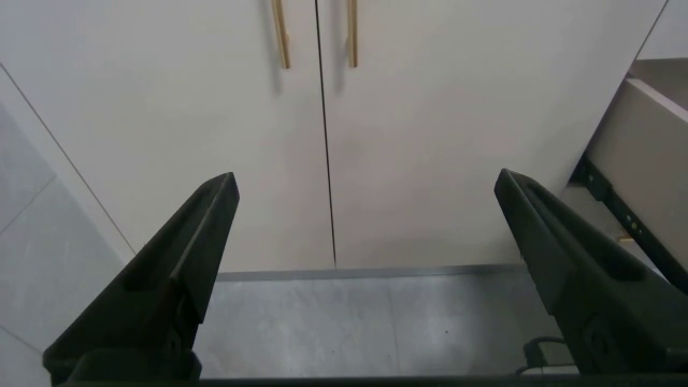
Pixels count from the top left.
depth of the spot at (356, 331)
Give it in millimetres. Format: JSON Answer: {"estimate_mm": 700}
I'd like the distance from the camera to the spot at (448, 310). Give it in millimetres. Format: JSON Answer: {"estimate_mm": 731}
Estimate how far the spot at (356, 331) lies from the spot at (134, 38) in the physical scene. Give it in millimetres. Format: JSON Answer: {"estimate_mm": 600}
